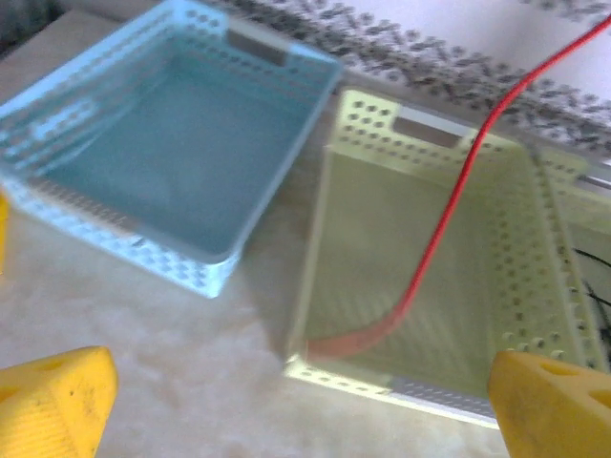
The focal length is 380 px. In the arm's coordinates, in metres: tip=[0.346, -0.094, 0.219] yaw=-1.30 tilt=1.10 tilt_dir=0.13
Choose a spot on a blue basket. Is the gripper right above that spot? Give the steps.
Blue basket: at (154, 148)
Where the gripper would land: (221, 452)
Error right in the image ≈ -0.105 m
Error up in the image ≈ 0.270 m
Image right, in the arm's axes = (cos(yaw), sin(yaw)) = (cos(-1.30), sin(-1.30)) = (0.267, -0.964)
Image up, in the arm's axes = (-sin(yaw), cos(yaw)) = (0.964, 0.267)
Move = error right × image right + error up × image up = -0.105 × (0.267, -0.964) + 0.270 × (0.964, 0.267) = (0.232, 0.173) m
Goal = tip + move = (0.346, -0.094) + (0.232, 0.173) = (0.578, 0.079) m
Length of the move = √(0.232² + 0.173²) = 0.289 m
Lined up (within 0.02 m)? 0.289 ≥ 0.02, so no
